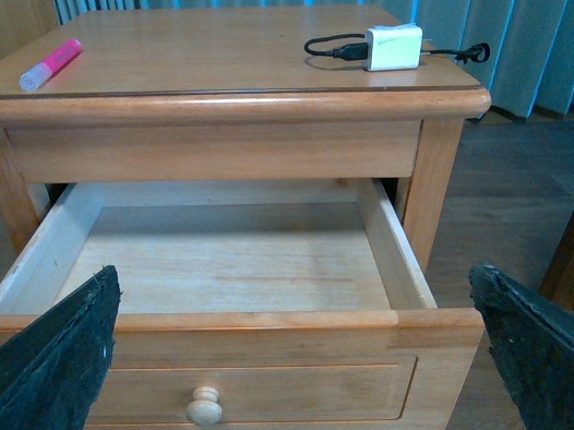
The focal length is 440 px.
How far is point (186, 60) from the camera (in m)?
0.460
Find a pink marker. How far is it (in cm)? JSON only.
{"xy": [54, 62], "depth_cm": 42.7}
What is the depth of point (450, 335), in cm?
28.0
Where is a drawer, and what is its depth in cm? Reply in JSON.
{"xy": [277, 294], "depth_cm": 44.2}
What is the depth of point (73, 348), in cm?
8.0
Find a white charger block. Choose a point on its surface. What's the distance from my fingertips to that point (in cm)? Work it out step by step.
Where the fingertips would meet: pixel (289, 277), depth ≈ 10.0 cm
White charger block: pixel (393, 46), depth ≈ 40.4 cm
Ahead = object depth - fingertip depth = 40.4 - 10.0 = 30.4 cm
Right of the fingertips ≈ 12.1 cm
Down from the fingertips ≈ -14.7 cm
Straight-line distance = √(ahead² + right² + down²) = √(30.4² + 12.1² + (-14.7)²) = 35.9 cm
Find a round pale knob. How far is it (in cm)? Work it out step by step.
Pixel: (204, 411)
Edge pixels: (188, 405), (219, 405)
Size in the image = 219 - 188 = 31 px
Actual size ≈ 2.2 cm
Distance from the camera = focal length × actual size / size in the image = 440 × 2.2 / 31 = 31.2 cm
